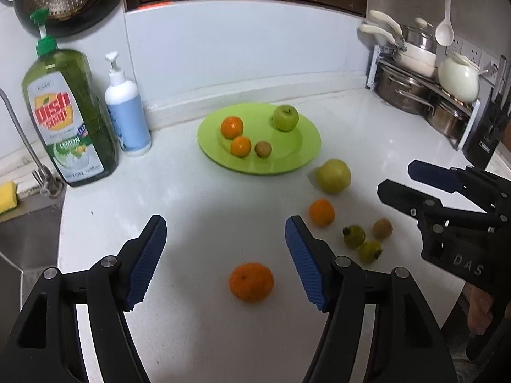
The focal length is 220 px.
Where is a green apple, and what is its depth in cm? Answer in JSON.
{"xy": [286, 118], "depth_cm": 38.0}
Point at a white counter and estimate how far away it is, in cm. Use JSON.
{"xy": [193, 192], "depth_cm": 30.9}
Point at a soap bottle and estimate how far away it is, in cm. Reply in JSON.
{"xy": [69, 120], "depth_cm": 24.6}
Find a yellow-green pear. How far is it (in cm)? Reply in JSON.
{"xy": [334, 175], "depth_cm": 26.8}
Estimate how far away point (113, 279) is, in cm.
6.5
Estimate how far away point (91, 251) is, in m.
0.229
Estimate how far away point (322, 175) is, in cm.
27.9
